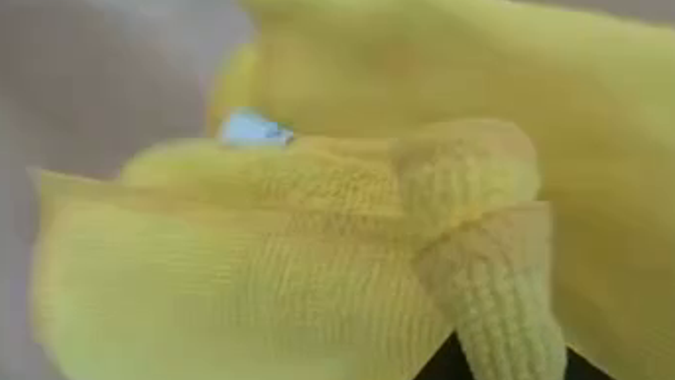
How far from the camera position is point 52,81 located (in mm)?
297

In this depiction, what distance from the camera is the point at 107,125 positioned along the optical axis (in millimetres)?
262

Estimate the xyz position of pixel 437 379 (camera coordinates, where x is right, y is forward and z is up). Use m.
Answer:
(0.013, 0.078, -0.024)

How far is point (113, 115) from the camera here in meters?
0.26

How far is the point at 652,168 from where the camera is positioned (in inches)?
4.55

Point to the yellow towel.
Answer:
[498,312]

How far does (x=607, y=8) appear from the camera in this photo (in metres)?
0.14

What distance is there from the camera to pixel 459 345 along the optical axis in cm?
8.8

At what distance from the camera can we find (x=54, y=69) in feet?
0.98

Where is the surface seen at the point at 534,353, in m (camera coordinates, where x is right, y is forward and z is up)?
(0.027, 0.083, -0.022)

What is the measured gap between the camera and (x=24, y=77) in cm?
31.3

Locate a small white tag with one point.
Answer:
(256, 130)
